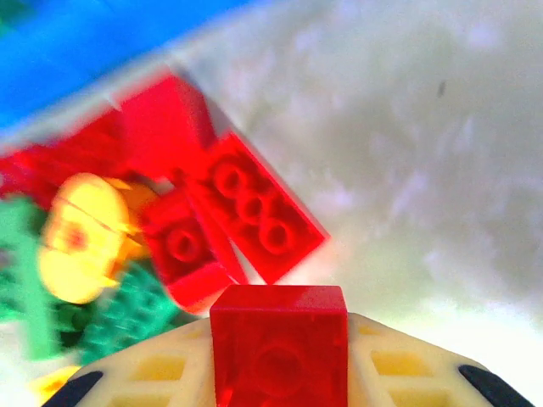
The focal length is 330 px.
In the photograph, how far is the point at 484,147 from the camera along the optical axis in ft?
0.447

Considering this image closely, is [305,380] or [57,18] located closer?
[305,380]

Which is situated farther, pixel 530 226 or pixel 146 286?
pixel 146 286

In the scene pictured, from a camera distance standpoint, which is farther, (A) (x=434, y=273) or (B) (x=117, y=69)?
(B) (x=117, y=69)

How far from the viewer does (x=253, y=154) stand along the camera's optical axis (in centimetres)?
14.5

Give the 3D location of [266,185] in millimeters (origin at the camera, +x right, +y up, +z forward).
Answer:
(-3, 8, 144)

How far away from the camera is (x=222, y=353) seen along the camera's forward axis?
0.070 meters

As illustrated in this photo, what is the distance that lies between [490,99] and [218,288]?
0.467ft

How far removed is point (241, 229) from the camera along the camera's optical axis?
0.146m

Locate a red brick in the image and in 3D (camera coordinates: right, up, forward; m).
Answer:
(278, 339), at (0.001, -0.028, 0.068)

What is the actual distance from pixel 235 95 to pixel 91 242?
0.332 feet

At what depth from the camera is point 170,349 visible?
7.2 cm

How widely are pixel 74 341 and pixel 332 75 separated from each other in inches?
7.50

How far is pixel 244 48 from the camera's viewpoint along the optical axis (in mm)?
170

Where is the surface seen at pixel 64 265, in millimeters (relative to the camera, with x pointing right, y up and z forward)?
(-103, -30, 161)

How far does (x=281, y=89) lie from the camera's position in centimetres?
16.3

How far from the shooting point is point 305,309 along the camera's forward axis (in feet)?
0.224
